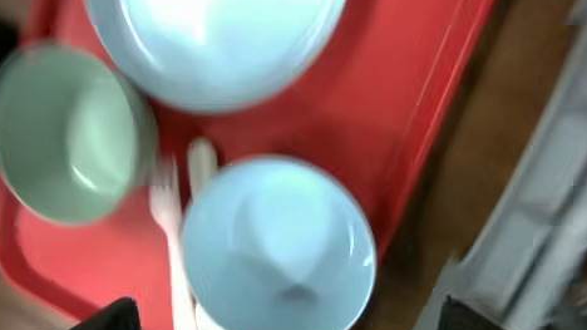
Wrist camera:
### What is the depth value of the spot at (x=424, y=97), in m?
0.254 m.

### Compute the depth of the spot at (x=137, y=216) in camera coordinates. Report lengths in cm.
31.5 cm.

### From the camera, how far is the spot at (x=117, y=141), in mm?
310 mm.

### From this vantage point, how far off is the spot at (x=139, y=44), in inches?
11.5 in.

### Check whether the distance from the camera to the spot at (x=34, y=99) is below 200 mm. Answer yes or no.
No.

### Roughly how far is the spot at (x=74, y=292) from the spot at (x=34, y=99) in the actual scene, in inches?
6.4 in.

